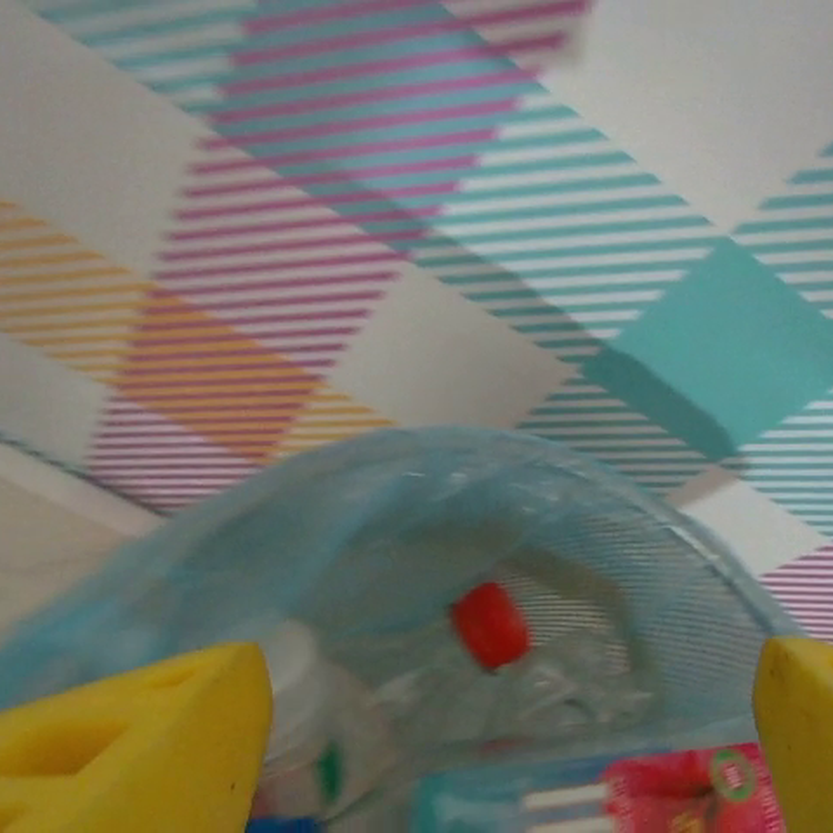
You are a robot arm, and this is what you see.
If you nudge a selection box from the red cap at (490,627) to the pink label at (681,780) on this image using arrow keys, do you press left or right? Answer in JSON.
Answer: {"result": "right"}
If the picture were rotated 90 degrees to the left, would the red cap at (490,627) sit above or below the pink label at (681,780)? Answer in JSON.
Answer: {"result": "below"}
